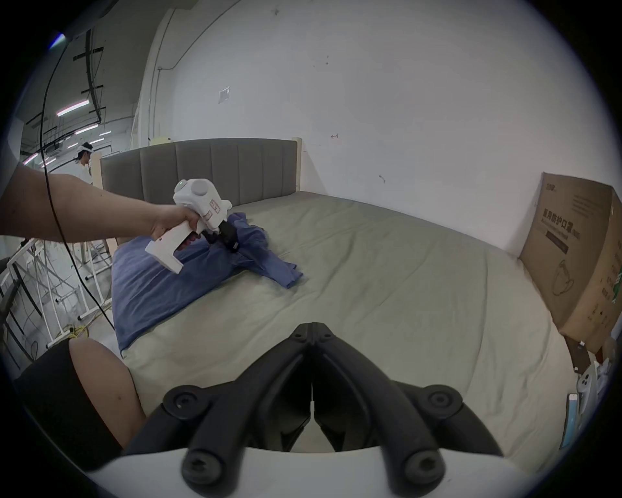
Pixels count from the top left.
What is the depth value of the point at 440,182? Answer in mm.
776

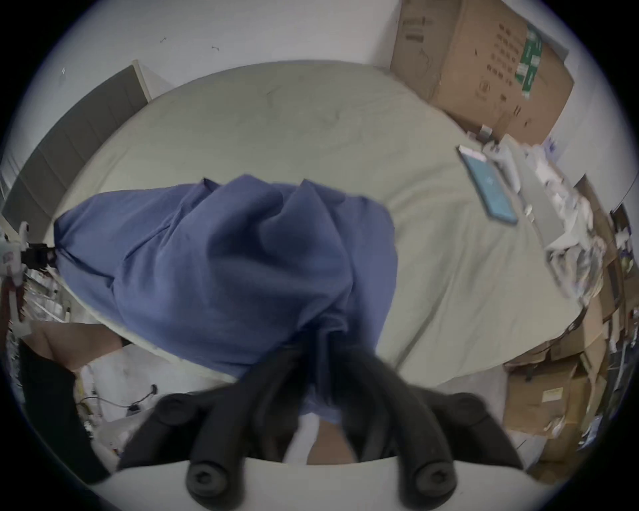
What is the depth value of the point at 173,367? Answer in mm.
109

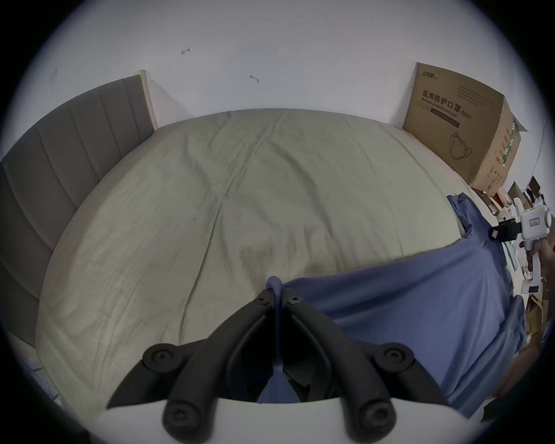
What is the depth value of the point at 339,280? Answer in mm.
164

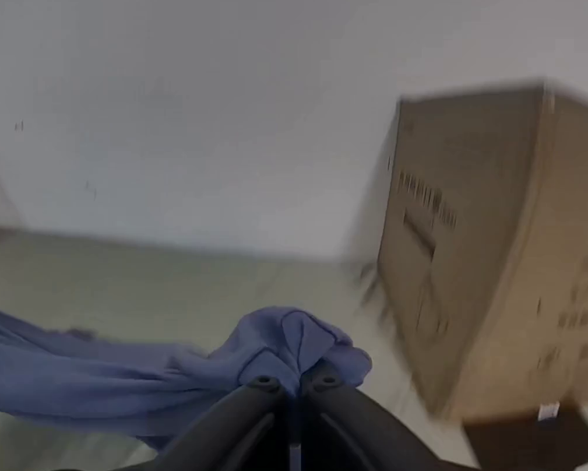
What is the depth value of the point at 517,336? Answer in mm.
363

